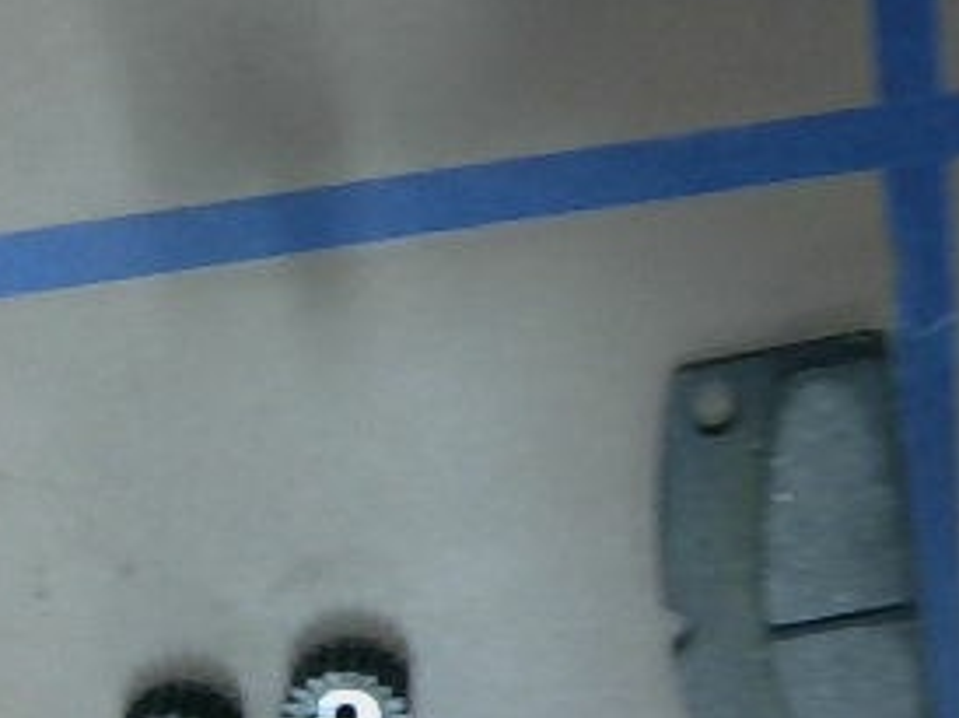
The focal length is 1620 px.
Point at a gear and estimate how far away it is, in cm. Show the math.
Location: (348, 716)
Edges: (281, 710), (411, 710)
Span in the image = 411 - 281 = 130 px
True span ≈ 2.1 cm
Depth = focal length × true span / span in the image = 1620 × 2.1 / 130 = 26.2 cm
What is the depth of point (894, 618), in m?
0.26
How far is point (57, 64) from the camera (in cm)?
24.6
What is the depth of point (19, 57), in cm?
24.5
